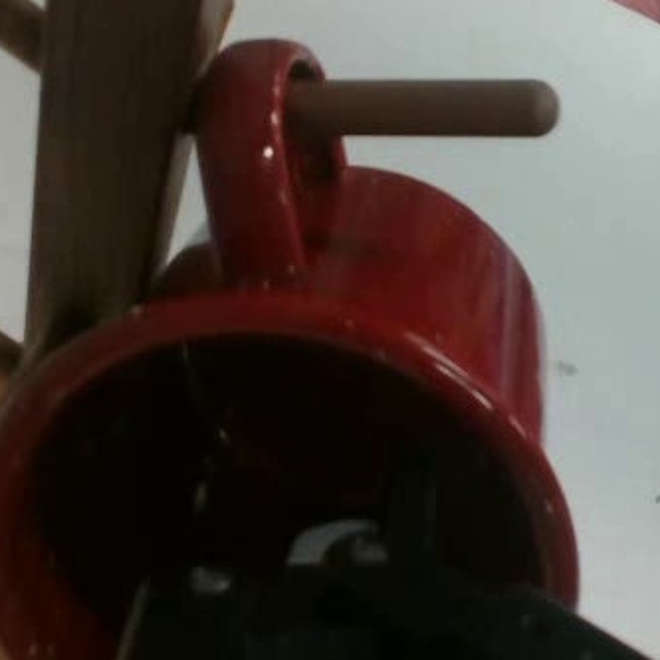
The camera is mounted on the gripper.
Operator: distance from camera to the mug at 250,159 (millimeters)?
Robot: Approximately 195 millimeters.
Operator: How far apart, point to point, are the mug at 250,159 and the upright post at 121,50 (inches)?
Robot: About 1.0 inches apart.
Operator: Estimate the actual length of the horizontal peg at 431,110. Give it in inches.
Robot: Around 1.8 inches long.
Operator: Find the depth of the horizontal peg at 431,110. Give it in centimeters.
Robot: 19.3 centimeters from the camera.
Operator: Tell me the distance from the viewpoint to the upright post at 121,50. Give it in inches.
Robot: Approximately 7.4 inches.
